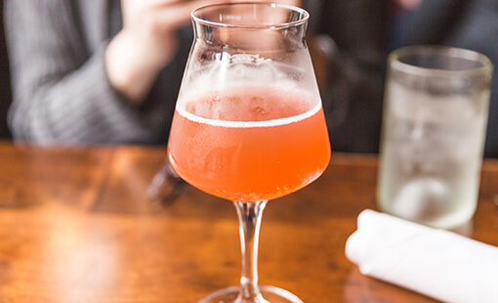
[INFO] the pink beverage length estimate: 9.3 centimetres
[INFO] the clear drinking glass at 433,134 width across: 7.4 centimetres
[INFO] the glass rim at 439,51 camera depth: 63.2 centimetres
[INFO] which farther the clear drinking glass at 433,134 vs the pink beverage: the clear drinking glass
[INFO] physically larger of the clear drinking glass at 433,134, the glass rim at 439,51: the clear drinking glass
